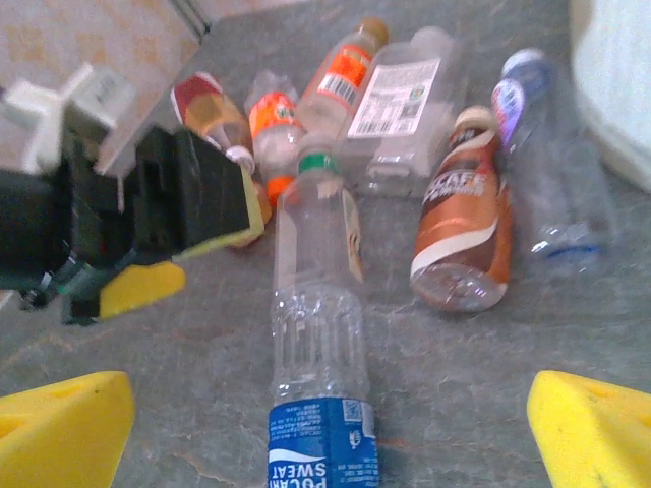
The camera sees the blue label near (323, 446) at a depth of 20.4 centimeters.
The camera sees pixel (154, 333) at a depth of 38.6 centimeters.
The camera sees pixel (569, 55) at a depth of 34.0 centimeters.
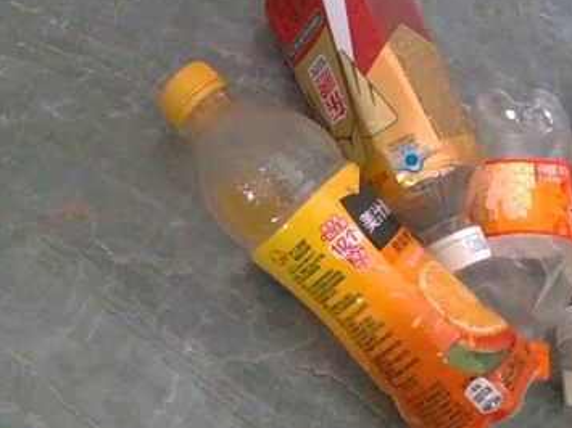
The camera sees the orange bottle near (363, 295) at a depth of 25.9 centimeters.
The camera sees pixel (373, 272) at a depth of 25.9 centimeters.
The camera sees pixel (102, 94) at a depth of 31.6 centimeters.
